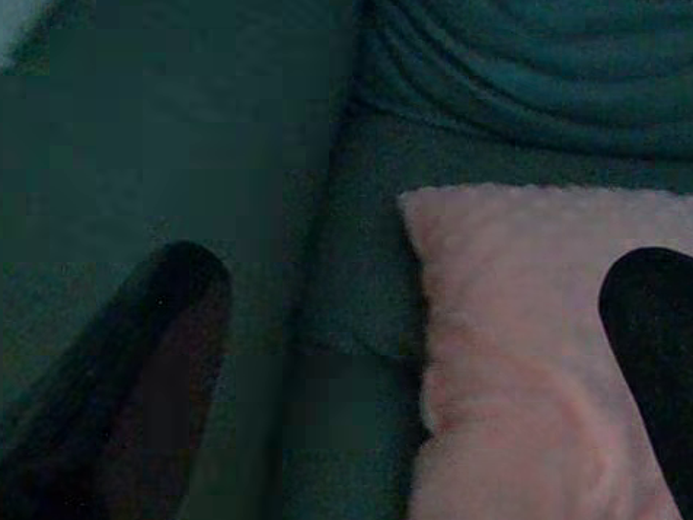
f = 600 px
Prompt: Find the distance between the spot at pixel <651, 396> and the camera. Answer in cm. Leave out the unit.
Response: 8.6

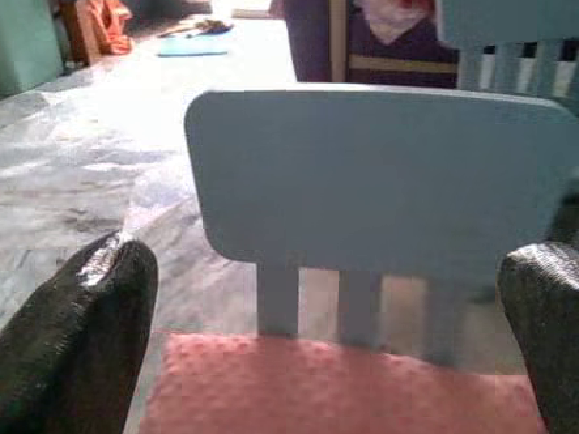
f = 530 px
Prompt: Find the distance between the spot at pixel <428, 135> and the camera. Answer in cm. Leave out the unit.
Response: 49.3

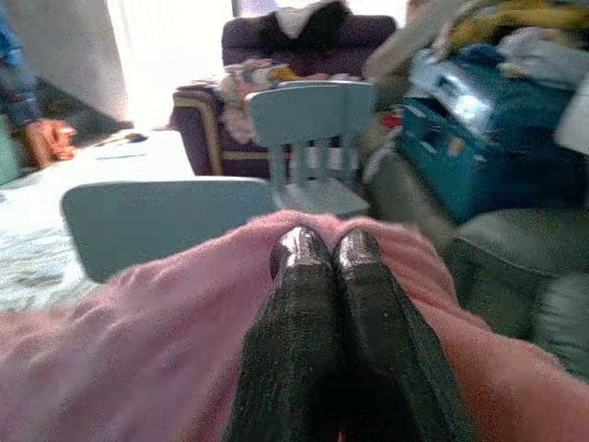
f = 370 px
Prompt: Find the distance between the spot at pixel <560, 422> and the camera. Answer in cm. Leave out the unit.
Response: 7.1

